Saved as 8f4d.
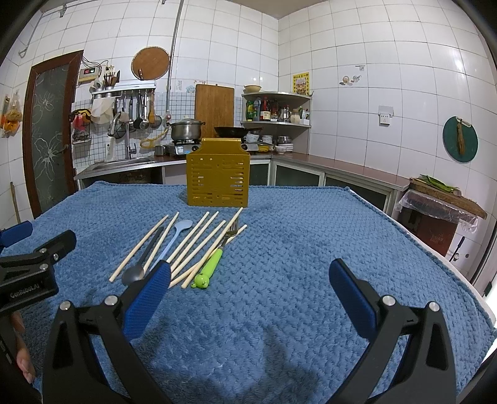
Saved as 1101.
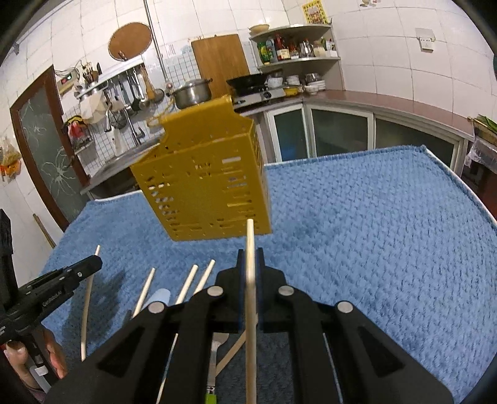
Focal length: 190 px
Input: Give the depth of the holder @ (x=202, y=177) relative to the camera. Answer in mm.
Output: roughly 201 millimetres
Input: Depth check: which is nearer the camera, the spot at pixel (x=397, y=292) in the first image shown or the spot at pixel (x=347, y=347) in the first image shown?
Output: the spot at pixel (x=347, y=347) in the first image shown
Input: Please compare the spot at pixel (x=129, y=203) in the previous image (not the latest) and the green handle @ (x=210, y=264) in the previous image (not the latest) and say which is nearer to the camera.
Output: the green handle @ (x=210, y=264) in the previous image (not the latest)
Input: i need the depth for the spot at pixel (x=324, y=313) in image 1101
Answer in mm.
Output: roughly 65 millimetres
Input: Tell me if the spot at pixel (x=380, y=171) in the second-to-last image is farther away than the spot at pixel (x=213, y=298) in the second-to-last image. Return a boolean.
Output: true
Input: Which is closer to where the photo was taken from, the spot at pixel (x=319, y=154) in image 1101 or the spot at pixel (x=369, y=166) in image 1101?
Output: the spot at pixel (x=369, y=166) in image 1101
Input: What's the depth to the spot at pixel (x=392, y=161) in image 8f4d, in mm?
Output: roughly 1212 millimetres
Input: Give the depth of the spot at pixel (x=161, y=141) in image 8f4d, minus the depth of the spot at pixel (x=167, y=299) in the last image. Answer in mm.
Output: 1361 millimetres
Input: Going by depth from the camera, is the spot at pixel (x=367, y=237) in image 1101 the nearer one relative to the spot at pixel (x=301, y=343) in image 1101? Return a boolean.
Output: false
